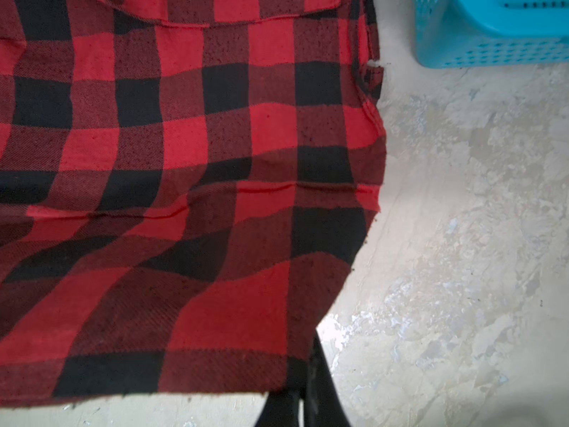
Check whether the distance from the camera to the spot at pixel (482, 17) is below 5 centimetres. Reply YES or NO. Answer: NO.
What's the depth of the spot at pixel (278, 385) in this frame? Answer: Around 6.8 centimetres.
How far is it from the spot at pixel (278, 385) over to the spot at pixel (415, 84)? Answer: Around 25.2 centimetres.
In terms of depth, which comes first from the camera: the spot at pixel (346, 74) or the spot at pixel (271, 368)? Answer: The spot at pixel (271, 368).
Depth reading at the spot at pixel (415, 84)? Answer: Around 21.8 centimetres.
How far does the spot at pixel (166, 41) lie from the point of view of this shot? Answer: Around 21.5 centimetres.
